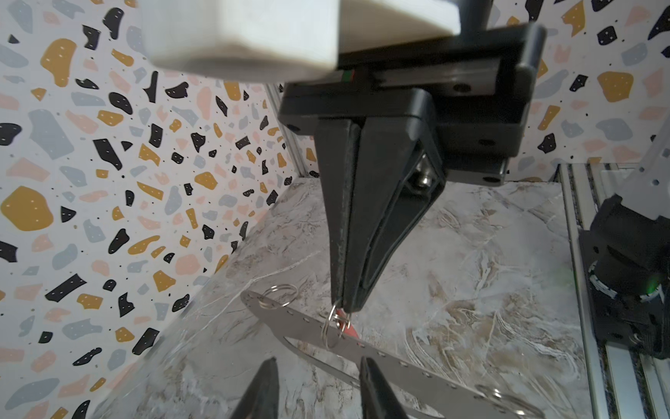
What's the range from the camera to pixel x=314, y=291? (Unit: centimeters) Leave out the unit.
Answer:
53.5
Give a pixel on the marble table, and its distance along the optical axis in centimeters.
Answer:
x=476, y=264, 48.9 cm
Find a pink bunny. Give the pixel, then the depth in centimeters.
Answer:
no pink bunny visible
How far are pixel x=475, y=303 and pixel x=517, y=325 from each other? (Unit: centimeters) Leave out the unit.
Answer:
6.0
